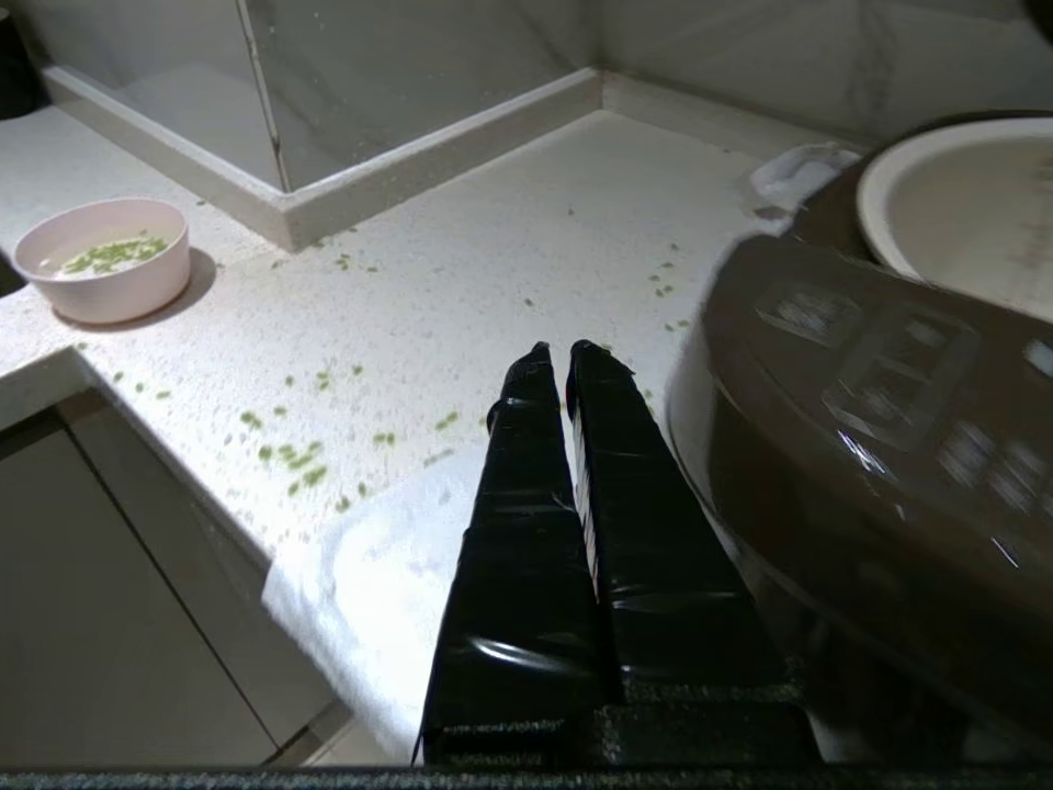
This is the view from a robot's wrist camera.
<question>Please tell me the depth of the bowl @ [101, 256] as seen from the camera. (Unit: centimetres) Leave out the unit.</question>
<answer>55.9</answer>
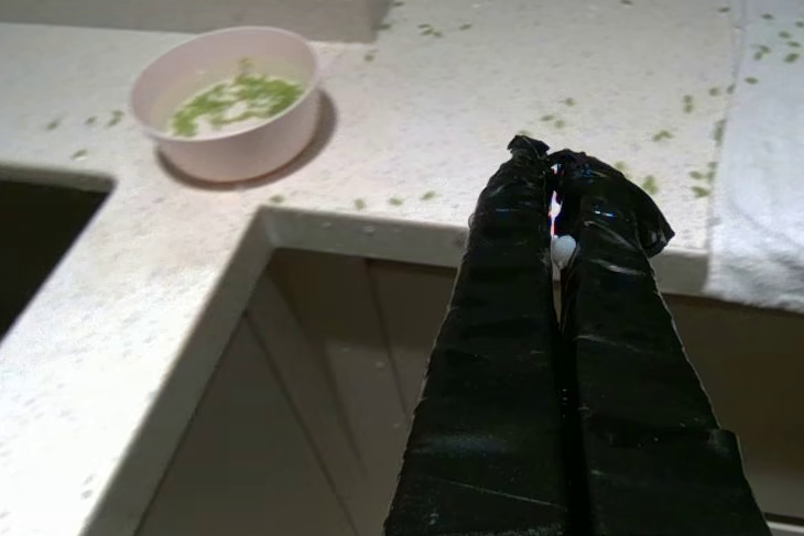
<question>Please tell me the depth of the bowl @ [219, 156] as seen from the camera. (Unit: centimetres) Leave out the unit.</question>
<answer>42.8</answer>
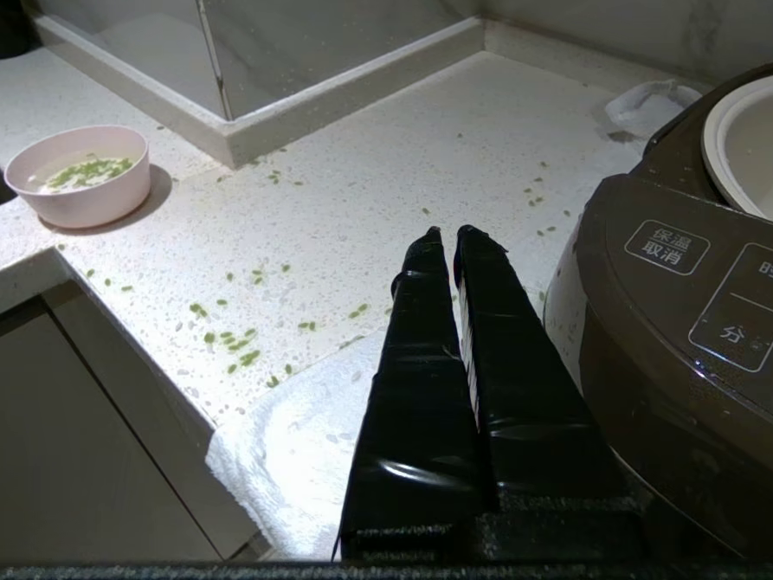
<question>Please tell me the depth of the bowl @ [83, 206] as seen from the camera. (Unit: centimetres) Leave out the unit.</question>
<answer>48.0</answer>
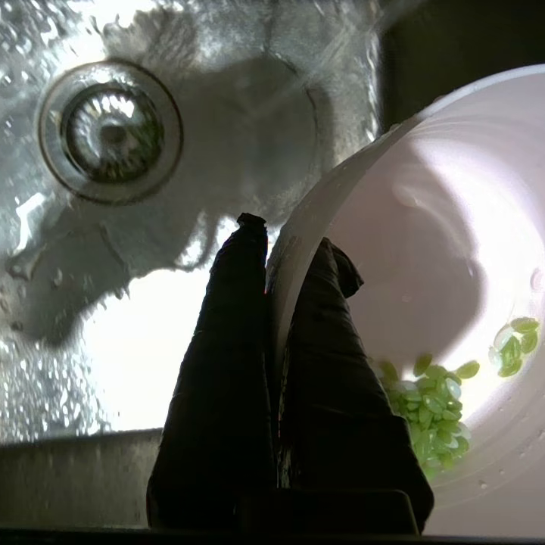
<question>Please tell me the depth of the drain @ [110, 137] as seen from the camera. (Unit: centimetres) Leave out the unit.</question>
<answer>41.9</answer>
